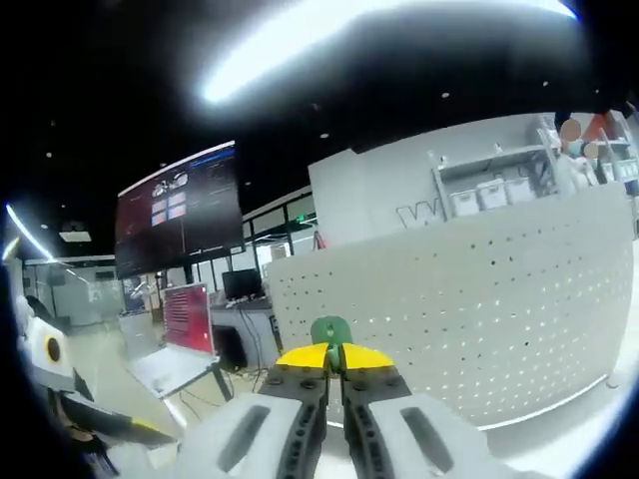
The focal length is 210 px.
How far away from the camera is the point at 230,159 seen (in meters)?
0.548

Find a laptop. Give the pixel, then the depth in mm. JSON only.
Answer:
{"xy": [175, 364], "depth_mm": 455}

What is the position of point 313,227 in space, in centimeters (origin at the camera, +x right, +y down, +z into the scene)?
(-35.9, -34.5, 398.3)

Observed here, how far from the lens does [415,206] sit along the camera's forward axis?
258.8 cm

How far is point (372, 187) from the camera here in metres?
2.855

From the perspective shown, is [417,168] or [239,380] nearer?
[239,380]

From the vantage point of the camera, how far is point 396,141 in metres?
2.694

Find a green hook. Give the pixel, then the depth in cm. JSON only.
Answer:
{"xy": [330, 328], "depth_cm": 11.9}

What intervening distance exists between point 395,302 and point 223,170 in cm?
58.0

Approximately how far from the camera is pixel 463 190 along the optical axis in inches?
84.32

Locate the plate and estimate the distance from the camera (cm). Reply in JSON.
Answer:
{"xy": [479, 299], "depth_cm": 21.6}

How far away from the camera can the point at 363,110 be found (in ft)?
6.979

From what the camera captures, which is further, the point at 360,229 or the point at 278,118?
the point at 360,229

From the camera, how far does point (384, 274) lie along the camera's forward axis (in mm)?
279

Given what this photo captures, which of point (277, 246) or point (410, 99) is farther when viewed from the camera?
point (277, 246)

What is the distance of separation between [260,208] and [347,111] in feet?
10.359

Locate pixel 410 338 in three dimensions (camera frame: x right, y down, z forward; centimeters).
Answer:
(11.0, 13.1, 26.1)

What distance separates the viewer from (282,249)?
14.378ft

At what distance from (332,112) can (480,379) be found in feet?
8.558

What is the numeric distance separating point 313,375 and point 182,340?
786mm

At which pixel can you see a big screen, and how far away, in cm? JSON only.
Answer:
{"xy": [180, 215], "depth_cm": 52.4}
